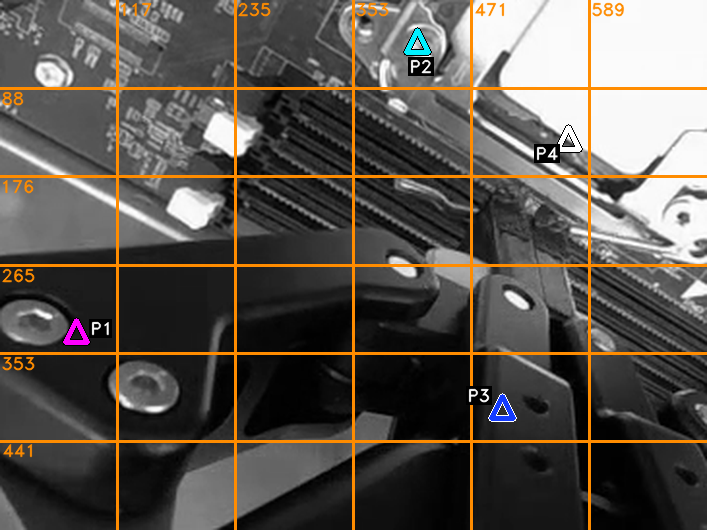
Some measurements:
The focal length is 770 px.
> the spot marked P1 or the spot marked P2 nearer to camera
The spot marked P1
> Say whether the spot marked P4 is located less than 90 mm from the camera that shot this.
No
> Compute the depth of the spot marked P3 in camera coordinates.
Approximately 86 mm
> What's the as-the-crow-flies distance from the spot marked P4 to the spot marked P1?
Approximately 116 mm
